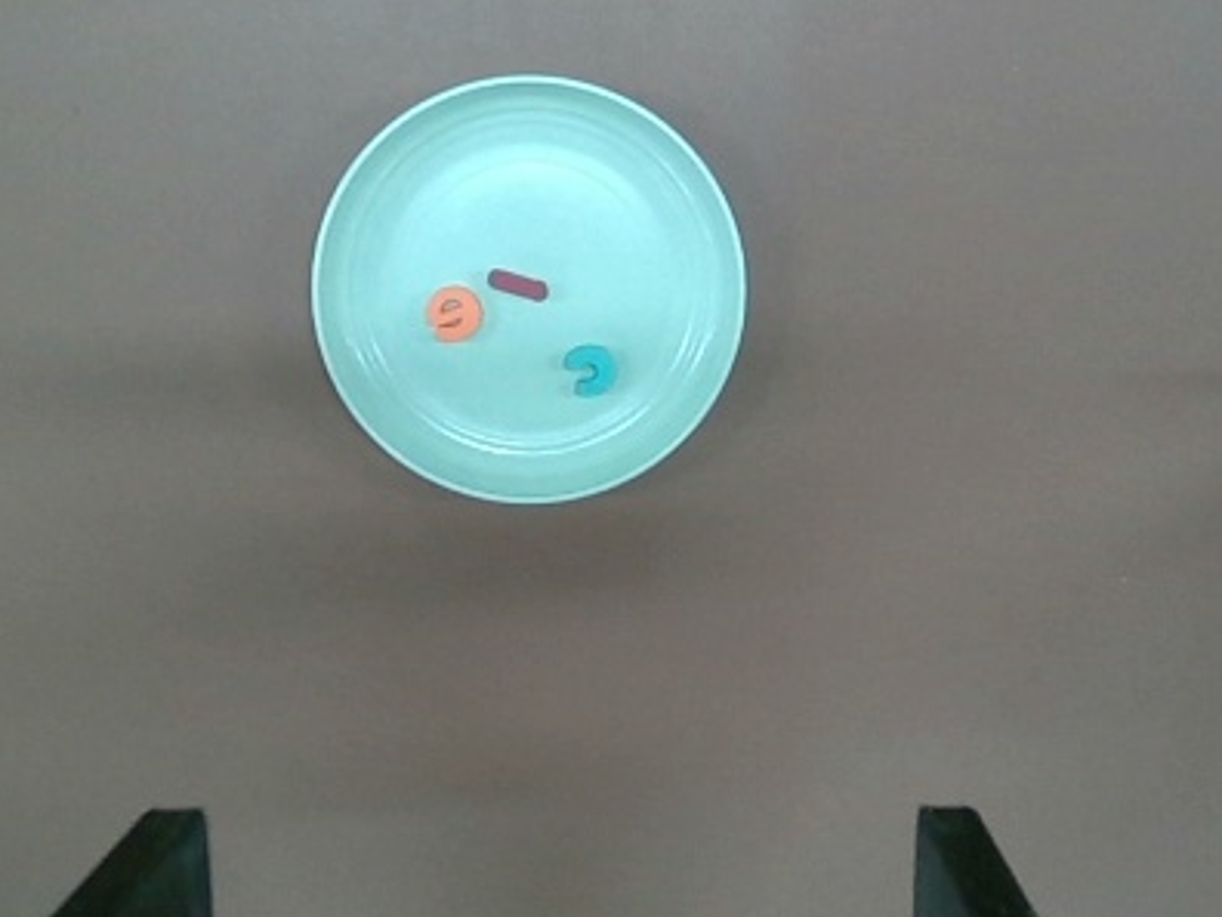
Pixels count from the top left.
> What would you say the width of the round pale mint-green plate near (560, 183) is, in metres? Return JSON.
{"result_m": 0.197}
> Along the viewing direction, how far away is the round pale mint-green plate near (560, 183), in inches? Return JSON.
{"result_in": 21.9}
